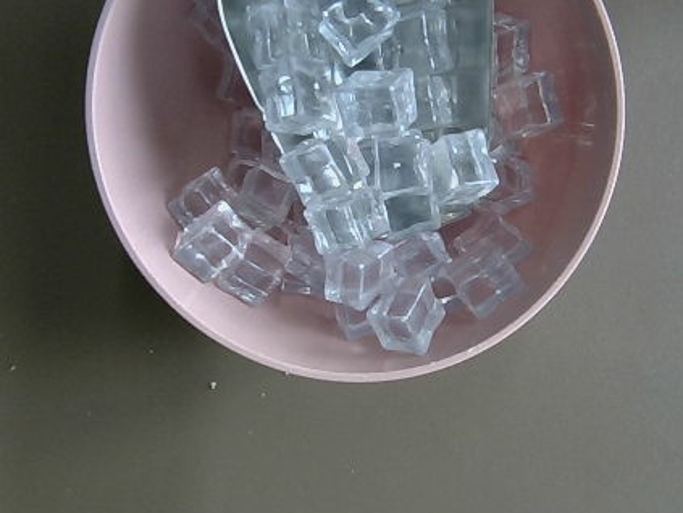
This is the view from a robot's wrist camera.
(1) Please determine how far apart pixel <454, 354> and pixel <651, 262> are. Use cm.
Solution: 15.4
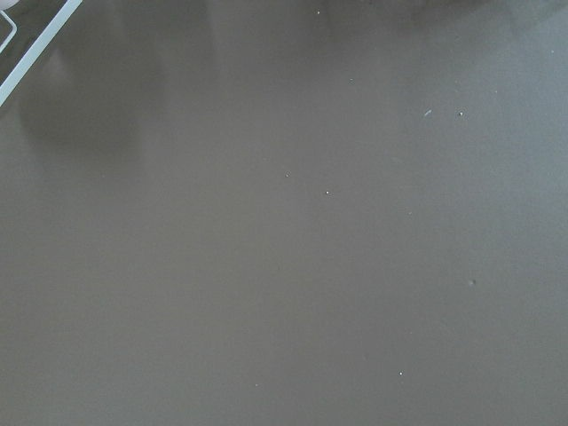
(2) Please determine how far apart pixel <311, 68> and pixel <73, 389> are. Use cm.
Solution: 37.5
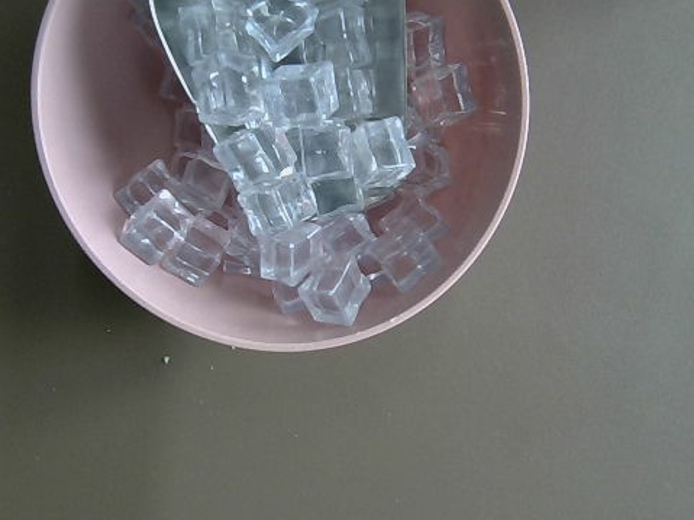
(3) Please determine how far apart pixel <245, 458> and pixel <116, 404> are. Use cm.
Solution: 7.8
